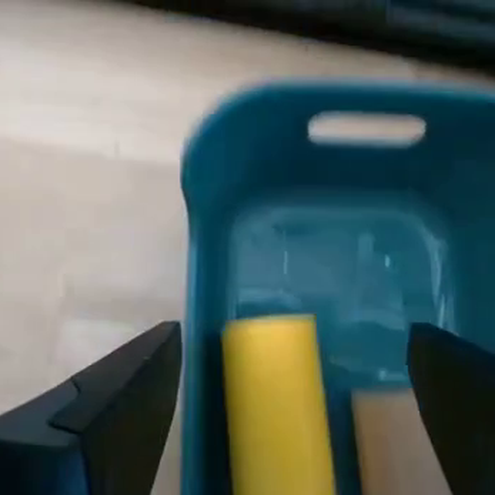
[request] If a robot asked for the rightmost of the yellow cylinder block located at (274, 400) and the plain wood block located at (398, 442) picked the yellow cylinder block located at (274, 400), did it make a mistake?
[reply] yes
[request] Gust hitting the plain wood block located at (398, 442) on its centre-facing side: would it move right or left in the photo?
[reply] right
